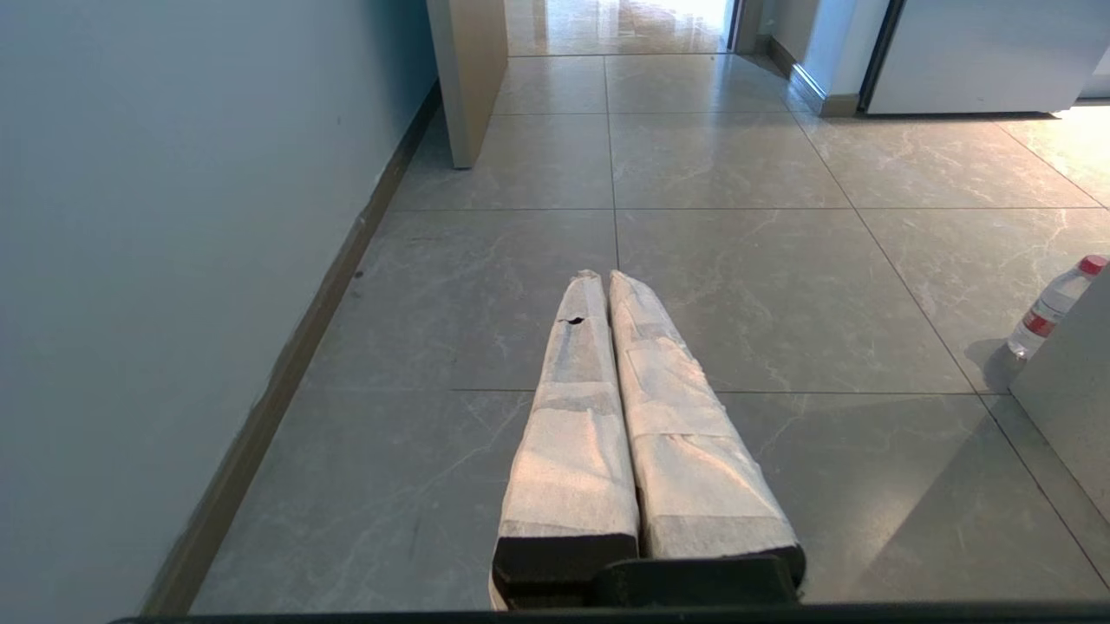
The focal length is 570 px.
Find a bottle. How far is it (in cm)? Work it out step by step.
Position in the image: (1054, 304)
Opposite edges: (1011, 354), (1094, 254)
Size in the image = √((1094 − 1011)² + (354 − 254)²) = 130 px
Real size ≈ 21.0 cm
Distance from the camera = focal length × real size ÷ size in the image = 570 × 21.0 ÷ 130 = 92.1 cm
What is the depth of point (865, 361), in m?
1.027
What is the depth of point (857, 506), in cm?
81.7
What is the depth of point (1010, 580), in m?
0.734
